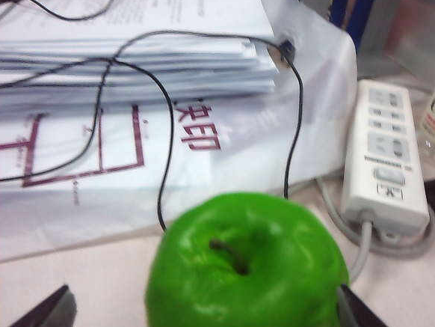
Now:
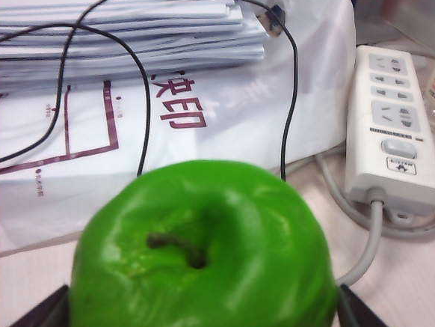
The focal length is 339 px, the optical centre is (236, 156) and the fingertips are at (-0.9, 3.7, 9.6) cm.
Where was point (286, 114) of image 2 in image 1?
[291, 141]
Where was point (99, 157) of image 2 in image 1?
[128, 173]
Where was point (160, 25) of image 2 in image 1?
[184, 60]
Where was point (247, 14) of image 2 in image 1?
[260, 50]
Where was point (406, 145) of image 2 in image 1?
[396, 173]
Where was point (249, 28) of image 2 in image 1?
[261, 64]
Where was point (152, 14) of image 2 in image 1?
[178, 51]
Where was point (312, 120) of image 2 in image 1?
[313, 147]
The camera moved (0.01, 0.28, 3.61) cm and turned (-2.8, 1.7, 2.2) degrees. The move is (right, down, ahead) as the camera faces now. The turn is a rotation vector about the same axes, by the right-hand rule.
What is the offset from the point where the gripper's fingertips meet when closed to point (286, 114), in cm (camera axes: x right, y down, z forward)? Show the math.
Same point in image 1: (291, 141)
Lens distortion: small, but there's too little parallax to triangulate reliably
Depth ≈ 25.4 cm
Right of the camera = (x - centre x) * depth / focal length = (286 - 236) * 25.4 / 339 = 3.7 cm
Down from the camera = (y - centre y) * depth / focal length = (114 - 156) * 25.4 / 339 = -3.1 cm
Offset = (right, down, depth) - fingertips = (3.7, -3.1, 25.4) - (-0.9, 3.7, 9.6) = (4.6, -6.8, 15.8) cm
Would closing now pinch that exact spot? no
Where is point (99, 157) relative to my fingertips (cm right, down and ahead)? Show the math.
Same point in image 1: (128, 173)
Lens distortion: small
With the camera's turn undone = (128, 173) rotated by (2.8, -1.7, -2.2) degrees = (117, 161)
Disparity in x = 117 - 99 = 18 px
Pixels from centre = 117 - 236 = -119 px
Depth = (focal length * move right - pixels from centre * move ahead) / disparity = (339 * 0.01 - (-119) * 3.61) / 18 = (3.39 - (-429.59)) / 18 = 432.98 / 18 = 24.1 cm
Right of the camera = (x - centre x) * depth / focal length = (99 - 236) * 24.1 / 339 = -9.7 cm
Down from the camera = (y - centre y) * depth / focal length = (157 - 156) * 24.1 / 339 = 0.1 cm
Offset = (right, down, depth) - fingertips = (-9.7, 0.1, 24.1) - (-0.9, 3.7, 9.6) = (-8.8, -3.6, 14.5) cm
Would closing now pinch that exact spot? no
